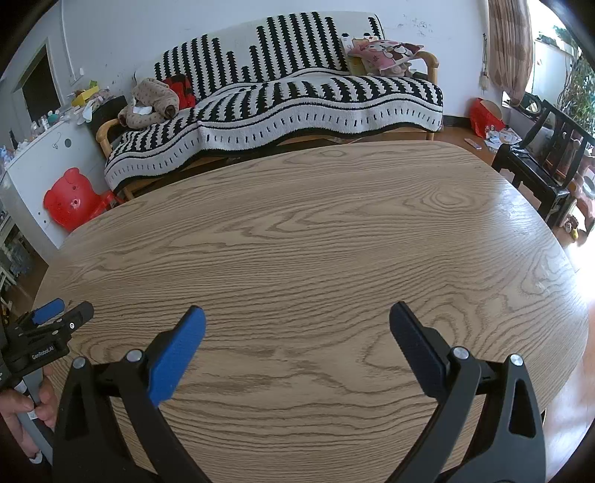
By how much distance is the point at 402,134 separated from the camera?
84.6cm

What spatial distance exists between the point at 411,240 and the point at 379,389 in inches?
6.73

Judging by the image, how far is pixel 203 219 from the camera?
0.33 meters

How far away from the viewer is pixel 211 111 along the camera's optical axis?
77.2 centimetres

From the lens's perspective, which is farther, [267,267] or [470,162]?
[470,162]

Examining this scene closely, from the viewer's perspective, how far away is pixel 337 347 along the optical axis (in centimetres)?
18.5

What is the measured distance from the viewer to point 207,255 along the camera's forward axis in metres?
0.28

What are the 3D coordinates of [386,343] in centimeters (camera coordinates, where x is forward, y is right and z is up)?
(17.8, 7.8, -8.9)

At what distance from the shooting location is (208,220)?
1.079 ft

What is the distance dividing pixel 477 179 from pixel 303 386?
1.390 feet

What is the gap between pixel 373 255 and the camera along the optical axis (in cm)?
24.3

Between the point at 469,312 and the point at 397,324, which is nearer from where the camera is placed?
the point at 397,324

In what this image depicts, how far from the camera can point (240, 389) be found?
0.17m

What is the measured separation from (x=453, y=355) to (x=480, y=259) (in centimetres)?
22.1

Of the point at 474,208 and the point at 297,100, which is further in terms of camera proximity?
the point at 297,100

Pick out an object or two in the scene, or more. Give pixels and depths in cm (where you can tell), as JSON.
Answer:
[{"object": "dark wooden chair", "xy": [539, 156]}, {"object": "bare wood-grain table", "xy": [316, 230], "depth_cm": 28.0}, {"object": "black-and-white striped cover", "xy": [275, 108], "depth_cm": 75.3}]

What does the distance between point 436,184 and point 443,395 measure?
1.121 feet

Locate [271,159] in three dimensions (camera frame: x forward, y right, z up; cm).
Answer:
(42.3, -5.2, 16.4)
